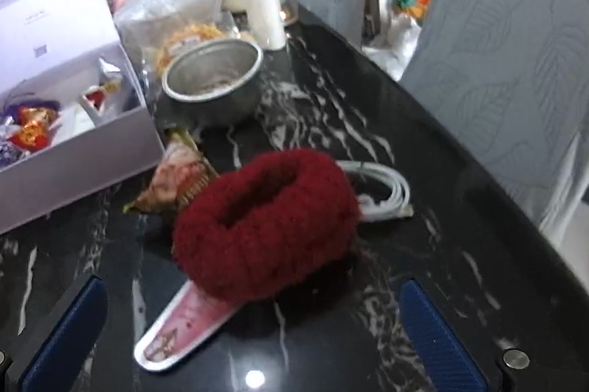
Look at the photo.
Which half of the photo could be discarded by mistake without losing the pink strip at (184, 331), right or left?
right

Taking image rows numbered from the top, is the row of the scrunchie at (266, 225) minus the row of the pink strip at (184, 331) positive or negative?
negative

